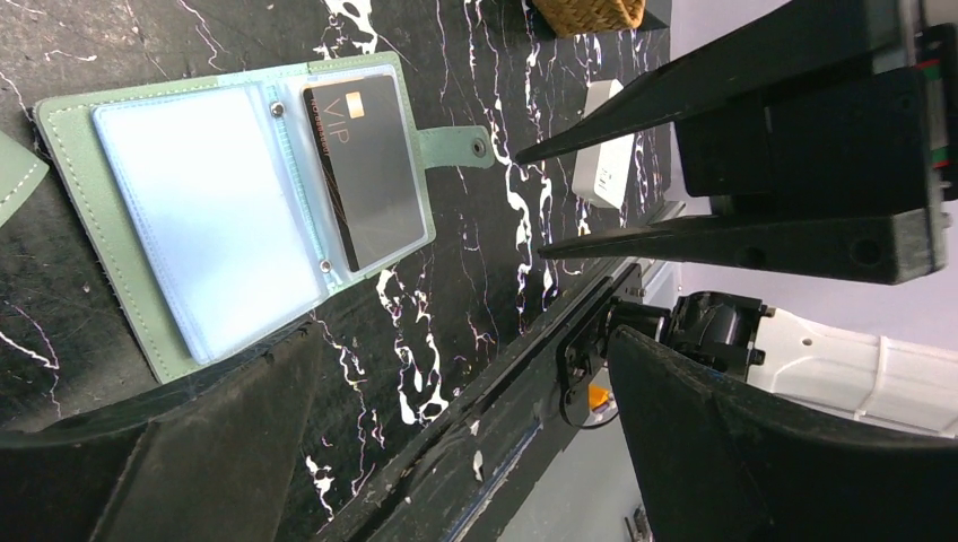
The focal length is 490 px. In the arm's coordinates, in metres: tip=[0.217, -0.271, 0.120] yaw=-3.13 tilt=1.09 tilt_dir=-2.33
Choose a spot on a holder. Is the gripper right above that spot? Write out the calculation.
Holder: pixel (209, 215)
Where the gripper would land: (277, 291)
Offset right in the picture ≈ -0.027 m
Offset up in the picture ≈ 0.033 m
Picture right, in the arm's axes = (cos(yaw), sin(yaw)) = (cos(-3.13), sin(-3.13)) = (-1.000, -0.012)
Picture up, in the arm's axes = (-sin(yaw), cos(yaw)) = (0.012, -1.000)
Move = offset right × picture right + offset up × picture up = -0.027 × (-1.000, -0.012) + 0.033 × (0.012, -1.000) = (0.027, -0.033) m
New position = tip + move = (0.217, -0.271) + (0.027, -0.033) = (0.244, -0.304) m
Distance to move = √(0.027² + (-0.033)²) = 0.043 m
Lined up (within 0.02 m)? 0.043 ≥ 0.02, so no
